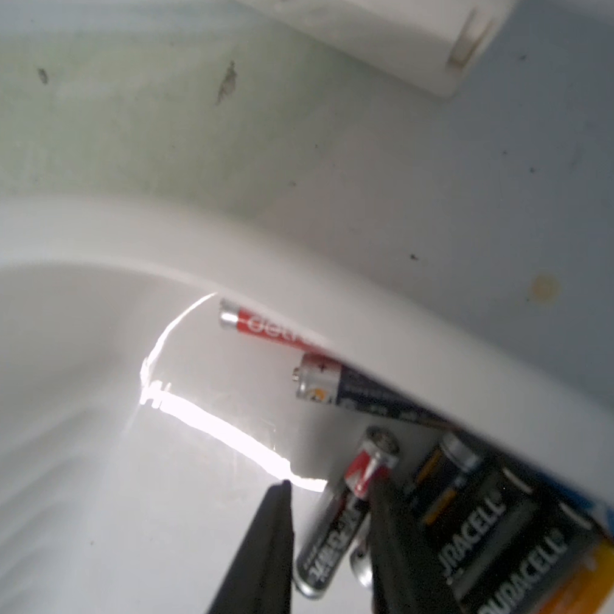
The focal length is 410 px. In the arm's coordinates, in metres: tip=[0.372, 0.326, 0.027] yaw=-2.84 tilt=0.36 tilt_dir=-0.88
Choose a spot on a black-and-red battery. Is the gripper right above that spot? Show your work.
Black-and-red battery: at (324, 546)
Where the gripper would land: (325, 472)
Error right in the picture ~ 0.000 m
Error up in the picture ~ -0.017 m
Picture right, in the arm's axes = (cos(yaw), sin(yaw)) = (cos(-2.84), sin(-2.84)) = (-0.955, -0.297)
Picture up, in the arm's axes = (-sin(yaw), cos(yaw)) = (0.297, -0.955)
Move = error right * picture right + error up * picture up = 0.000 * (-0.955, -0.297) + (-0.017) * (0.297, -0.955) = (-0.005, 0.016) m
Target = tip + move = (0.372, 0.326) + (-0.005, 0.016) = (0.367, 0.342) m
Length of the move = sqrt((-0.005)**2 + 0.016**2) = 0.017 m
Lined up (within 0.02 m)? 0.017 < 0.02, so yes
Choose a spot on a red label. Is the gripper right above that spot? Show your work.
Red label: at (268, 324)
Where the gripper would land: (325, 472)
Error right in the picture ~ -0.014 m
Error up in the picture ~ 0.036 m
Picture right, in the arm's axes = (cos(yaw), sin(yaw)) = (cos(-2.84), sin(-2.84)) = (-0.955, -0.297)
Picture up, in the arm's axes = (-sin(yaw), cos(yaw)) = (0.297, -0.955)
Move = error right * picture right + error up * picture up = -0.014 * (-0.955, -0.297) + 0.036 * (0.297, -0.955) = (0.024, -0.030) m
Target = tip + move = (0.372, 0.326) + (0.024, -0.030) = (0.396, 0.296) m
Length of the move = sqrt(0.024**2 + (-0.030)**2) = 0.038 m
Lined up (within 0.02 m)? 0.038 >= 0.02, so no
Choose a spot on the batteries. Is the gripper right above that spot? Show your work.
Batteries: at (370, 386)
Where the gripper would land: (325, 472)
Error right in the picture ~ 0.011 m
Error up in the picture ~ 0.023 m
Picture right, in the arm's axes = (cos(yaw), sin(yaw)) = (cos(-2.84), sin(-2.84)) = (-0.955, -0.297)
Picture up, in the arm's axes = (-sin(yaw), cos(yaw)) = (0.297, -0.955)
Move = error right * picture right + error up * picture up = 0.011 * (-0.955, -0.297) + 0.023 * (0.297, -0.955) = (-0.004, -0.025) m
Target = tip + move = (0.372, 0.326) + (-0.004, -0.025) = (0.368, 0.301) m
Length of the move = sqrt((-0.004)**2 + (-0.025)**2) = 0.025 m
Lined up (within 0.02 m)? 0.025 >= 0.02, so no
